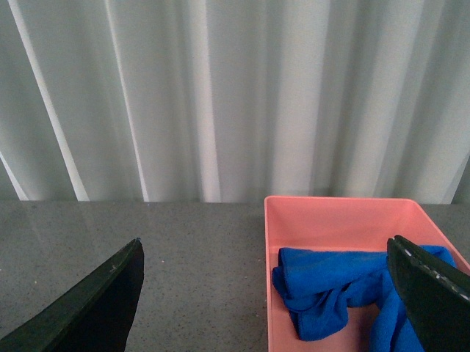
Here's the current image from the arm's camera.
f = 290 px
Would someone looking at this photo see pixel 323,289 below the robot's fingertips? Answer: yes
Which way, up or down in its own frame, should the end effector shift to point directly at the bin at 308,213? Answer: down
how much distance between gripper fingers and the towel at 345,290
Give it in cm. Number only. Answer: 33
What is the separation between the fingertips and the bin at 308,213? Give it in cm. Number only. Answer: 41
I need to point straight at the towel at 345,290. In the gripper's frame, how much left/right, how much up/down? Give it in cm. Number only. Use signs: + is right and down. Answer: (13, 24)
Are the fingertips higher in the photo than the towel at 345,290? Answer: yes
